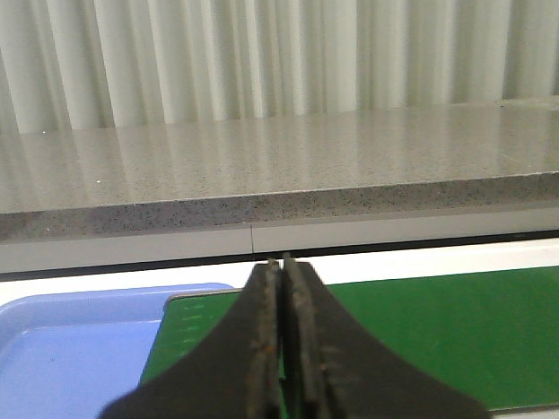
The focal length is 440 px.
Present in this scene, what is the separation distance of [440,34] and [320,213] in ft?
2.202

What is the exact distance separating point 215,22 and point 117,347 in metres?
0.807

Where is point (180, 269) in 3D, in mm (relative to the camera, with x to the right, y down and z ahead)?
(-132, 80, 594)

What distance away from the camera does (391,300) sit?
1.206 feet

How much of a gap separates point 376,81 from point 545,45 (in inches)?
15.48

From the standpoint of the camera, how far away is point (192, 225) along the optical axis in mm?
579

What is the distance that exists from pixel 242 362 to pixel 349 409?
0.019 meters

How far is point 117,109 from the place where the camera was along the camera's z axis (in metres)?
1.078

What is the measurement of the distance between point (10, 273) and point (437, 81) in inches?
37.34

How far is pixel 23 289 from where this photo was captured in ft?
1.881

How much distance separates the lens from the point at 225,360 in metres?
0.070

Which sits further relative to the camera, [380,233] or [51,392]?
[380,233]

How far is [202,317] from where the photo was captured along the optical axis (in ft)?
1.195

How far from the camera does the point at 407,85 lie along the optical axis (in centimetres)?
106.4

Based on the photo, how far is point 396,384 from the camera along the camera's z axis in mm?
64

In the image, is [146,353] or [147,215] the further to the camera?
[147,215]

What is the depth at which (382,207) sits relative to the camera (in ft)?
1.879

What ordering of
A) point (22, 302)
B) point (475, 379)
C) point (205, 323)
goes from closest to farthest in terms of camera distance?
point (475, 379) < point (205, 323) < point (22, 302)

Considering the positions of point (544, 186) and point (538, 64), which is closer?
point (544, 186)

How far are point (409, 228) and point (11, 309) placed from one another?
1.587 feet

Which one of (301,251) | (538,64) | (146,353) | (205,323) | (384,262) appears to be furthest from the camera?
(538,64)

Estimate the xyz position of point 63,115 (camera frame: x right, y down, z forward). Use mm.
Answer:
(-540, -236, 1098)

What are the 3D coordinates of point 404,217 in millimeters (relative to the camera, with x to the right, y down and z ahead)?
(165, 11, 585)
